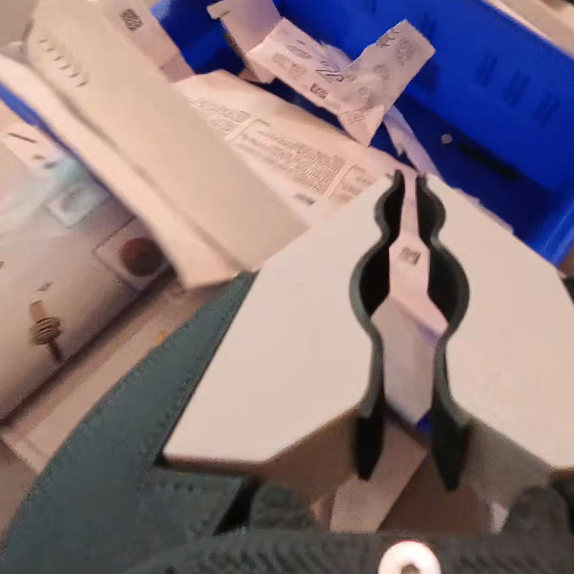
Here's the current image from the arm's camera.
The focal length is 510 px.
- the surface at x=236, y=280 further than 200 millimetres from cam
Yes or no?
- No
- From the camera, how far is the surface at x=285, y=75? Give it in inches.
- About 12.1 inches
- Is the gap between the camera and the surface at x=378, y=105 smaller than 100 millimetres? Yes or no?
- No
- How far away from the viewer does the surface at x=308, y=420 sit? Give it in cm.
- About 7.3 centimetres
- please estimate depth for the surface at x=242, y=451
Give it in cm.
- About 7.2 centimetres
